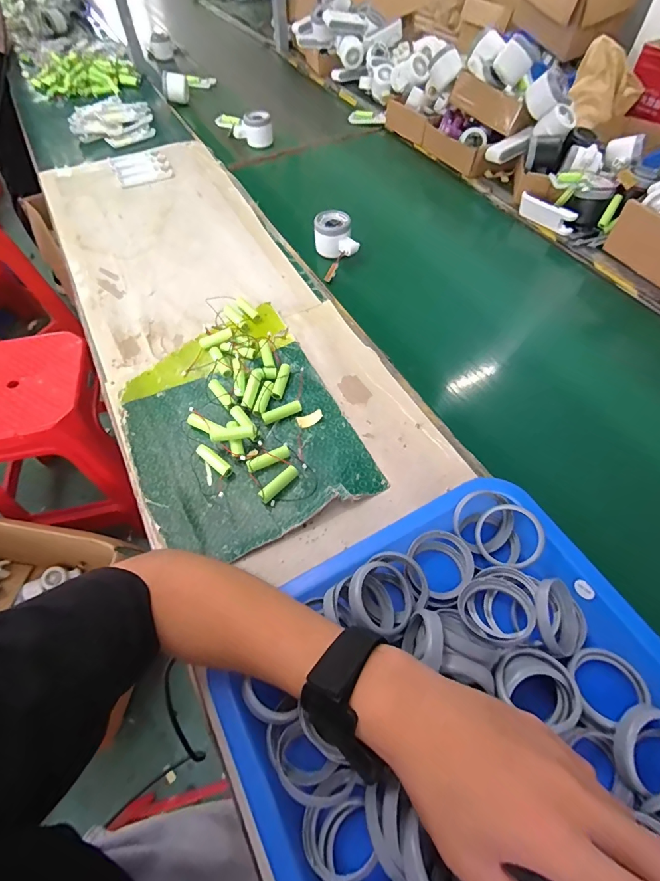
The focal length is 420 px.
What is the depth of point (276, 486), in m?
0.446
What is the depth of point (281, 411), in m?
0.502
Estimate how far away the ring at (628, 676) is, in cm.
32.8
